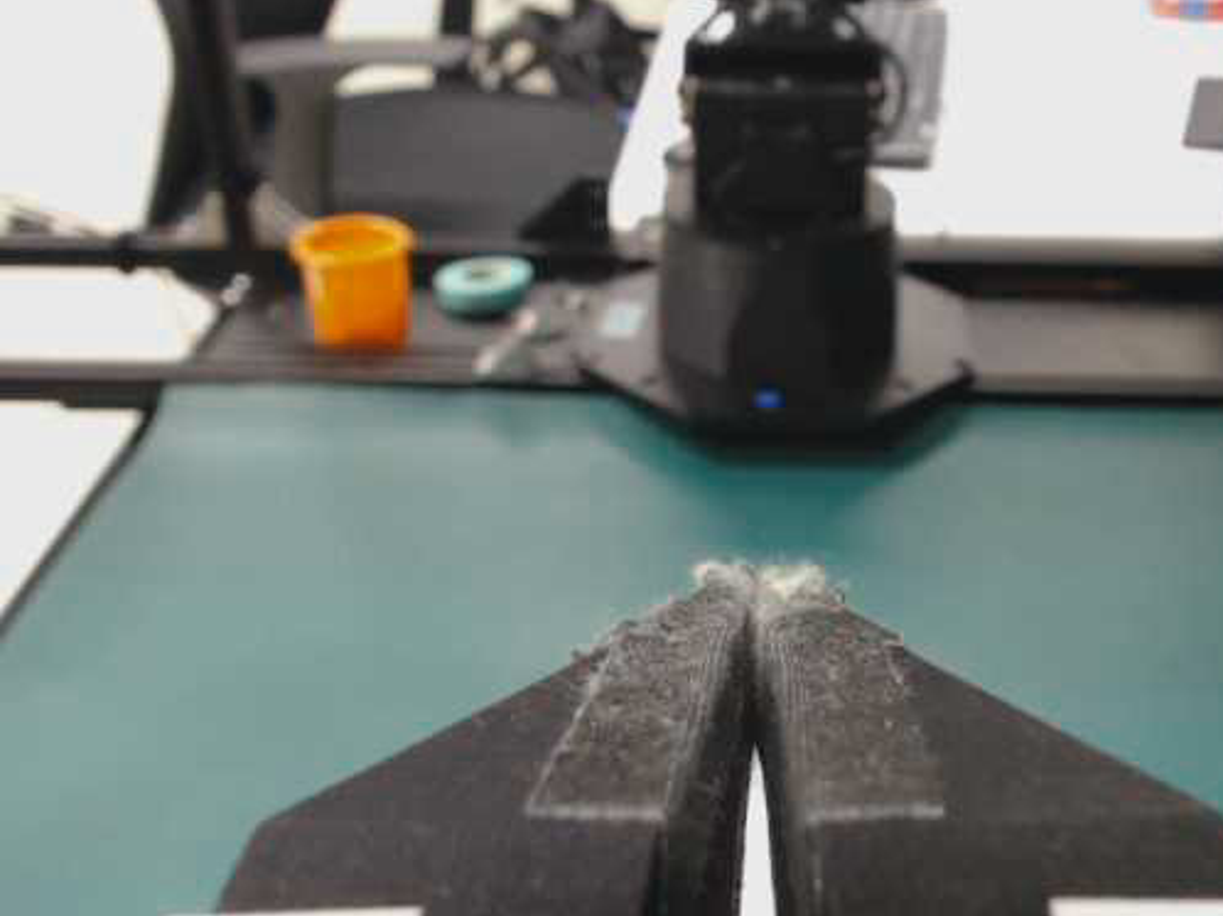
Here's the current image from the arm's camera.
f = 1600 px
> Quick check: width of the orange cup?
About 59 mm.
> how far away is the orange cup from the camera in this shot
About 873 mm.
